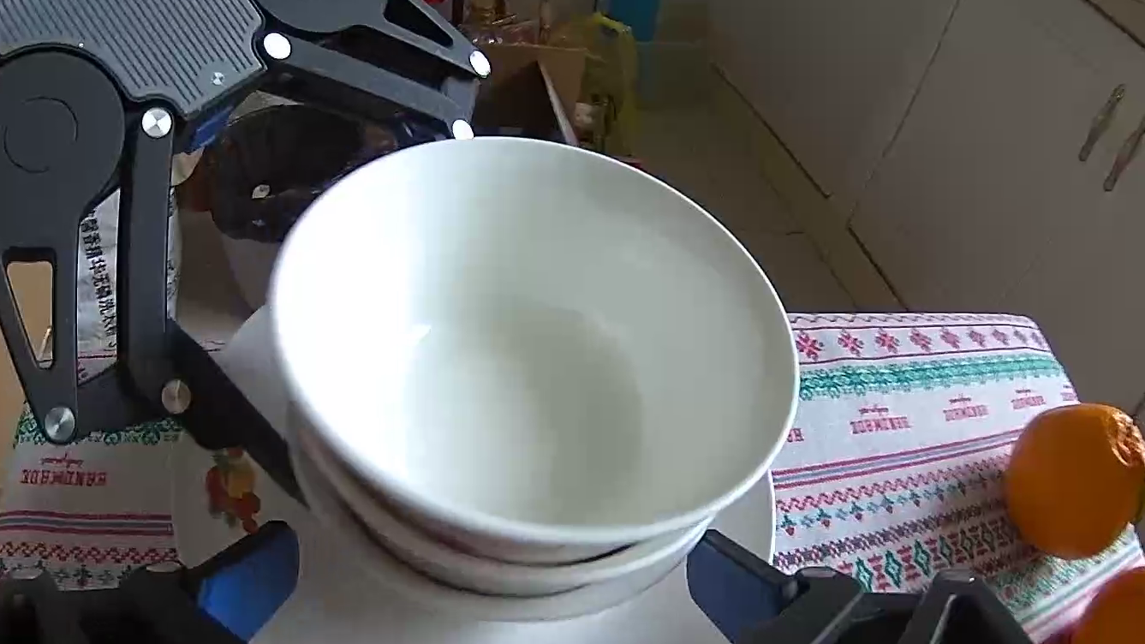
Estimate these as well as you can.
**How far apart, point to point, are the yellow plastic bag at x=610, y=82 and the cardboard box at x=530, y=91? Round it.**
about 0.24 m

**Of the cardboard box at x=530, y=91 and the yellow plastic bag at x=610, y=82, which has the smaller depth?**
the cardboard box

